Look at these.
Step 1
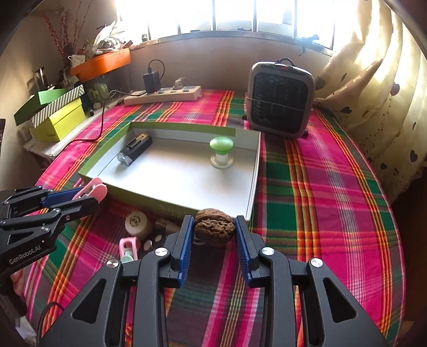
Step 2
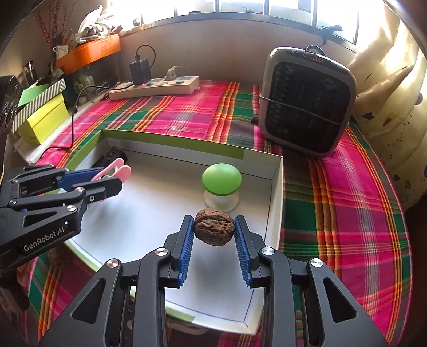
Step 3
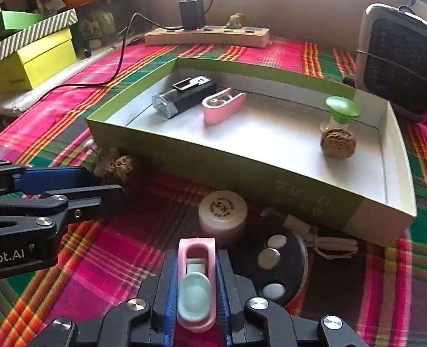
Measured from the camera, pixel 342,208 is 121 millimetres away.
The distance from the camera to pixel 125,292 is 115 millimetres.
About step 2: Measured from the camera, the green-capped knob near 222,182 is 132 millimetres away.
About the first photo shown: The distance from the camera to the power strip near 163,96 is 426 millimetres.
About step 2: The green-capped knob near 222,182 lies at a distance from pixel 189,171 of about 59 millimetres.
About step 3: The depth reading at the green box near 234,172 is 143 millimetres.
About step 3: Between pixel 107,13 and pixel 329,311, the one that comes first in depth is pixel 329,311.
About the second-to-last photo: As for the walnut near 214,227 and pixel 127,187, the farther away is pixel 127,187.
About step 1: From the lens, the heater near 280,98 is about 231 millimetres away.
